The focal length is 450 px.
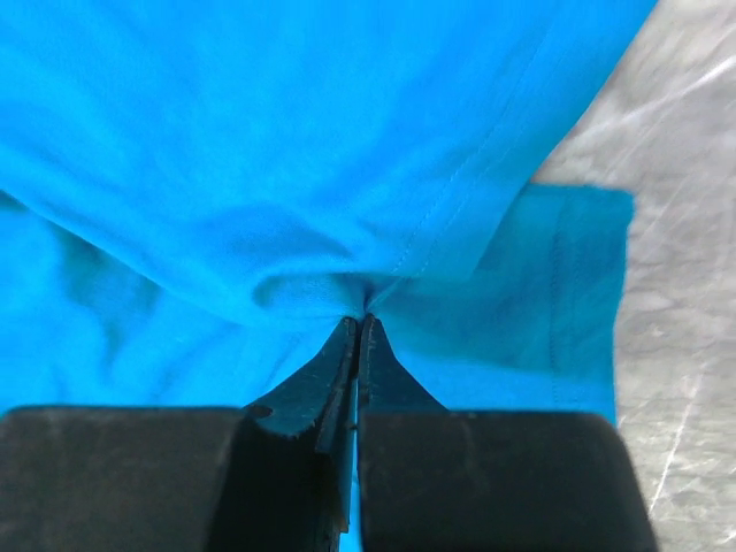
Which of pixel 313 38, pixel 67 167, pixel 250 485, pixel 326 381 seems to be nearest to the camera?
pixel 250 485

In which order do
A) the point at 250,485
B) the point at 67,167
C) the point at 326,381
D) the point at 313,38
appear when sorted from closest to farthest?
the point at 250,485
the point at 326,381
the point at 313,38
the point at 67,167

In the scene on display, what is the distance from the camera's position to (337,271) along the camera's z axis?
0.158 meters

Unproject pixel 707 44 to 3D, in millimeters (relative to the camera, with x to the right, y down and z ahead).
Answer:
(91, -63, 123)

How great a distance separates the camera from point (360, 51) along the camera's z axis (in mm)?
131

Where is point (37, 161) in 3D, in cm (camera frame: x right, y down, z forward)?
(-11.5, -3.8, 15.1)

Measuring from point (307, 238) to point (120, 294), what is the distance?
0.078 m

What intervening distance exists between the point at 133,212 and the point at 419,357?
0.375 ft

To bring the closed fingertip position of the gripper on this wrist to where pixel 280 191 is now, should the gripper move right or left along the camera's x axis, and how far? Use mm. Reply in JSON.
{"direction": "left", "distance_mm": 27}

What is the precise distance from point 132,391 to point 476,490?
0.628 ft

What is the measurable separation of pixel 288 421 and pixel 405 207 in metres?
0.094

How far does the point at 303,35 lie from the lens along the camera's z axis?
0.130 meters

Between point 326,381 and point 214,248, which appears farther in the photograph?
point 214,248

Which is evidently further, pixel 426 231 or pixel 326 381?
pixel 426 231

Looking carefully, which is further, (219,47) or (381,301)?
(381,301)

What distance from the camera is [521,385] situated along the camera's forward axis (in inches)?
6.79

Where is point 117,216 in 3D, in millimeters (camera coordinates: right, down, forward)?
(-90, -20, 156)

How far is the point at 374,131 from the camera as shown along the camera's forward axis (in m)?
0.140

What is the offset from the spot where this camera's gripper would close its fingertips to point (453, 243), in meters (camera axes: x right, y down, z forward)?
(0.031, -0.029, 0.001)

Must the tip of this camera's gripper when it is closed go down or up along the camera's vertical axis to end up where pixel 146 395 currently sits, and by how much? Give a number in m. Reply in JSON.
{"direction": "down", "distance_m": 0.032}

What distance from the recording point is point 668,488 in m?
0.187

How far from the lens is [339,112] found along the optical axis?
13.8 centimetres

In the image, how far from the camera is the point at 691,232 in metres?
0.144

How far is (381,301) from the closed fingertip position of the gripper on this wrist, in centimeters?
1.6

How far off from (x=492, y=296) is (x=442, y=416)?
0.132m

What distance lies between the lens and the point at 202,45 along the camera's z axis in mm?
135

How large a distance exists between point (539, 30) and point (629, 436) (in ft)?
0.503
